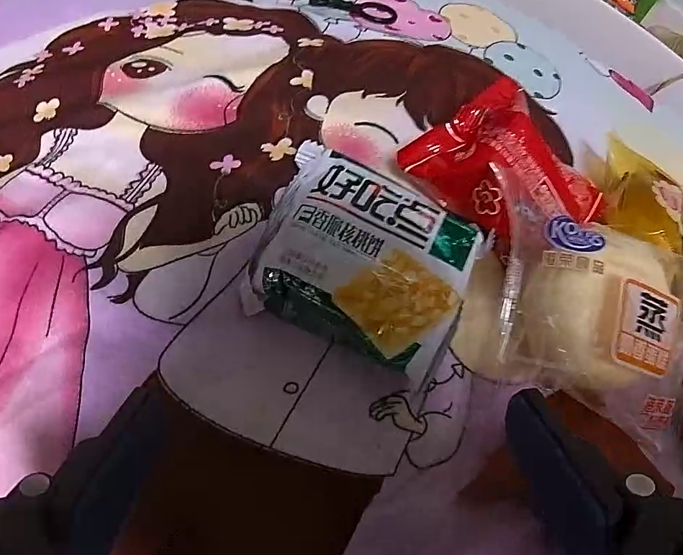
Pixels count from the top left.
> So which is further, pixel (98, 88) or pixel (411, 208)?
Pixel (98, 88)
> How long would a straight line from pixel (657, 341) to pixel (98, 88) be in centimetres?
~24.0 centimeters
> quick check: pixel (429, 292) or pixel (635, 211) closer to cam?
Pixel (429, 292)
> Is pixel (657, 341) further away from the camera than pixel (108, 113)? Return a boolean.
False
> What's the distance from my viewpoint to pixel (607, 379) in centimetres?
~11.3 centimeters
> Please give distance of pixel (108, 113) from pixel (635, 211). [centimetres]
~23.4 centimeters
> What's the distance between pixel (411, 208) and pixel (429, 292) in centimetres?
~2.8 centimeters
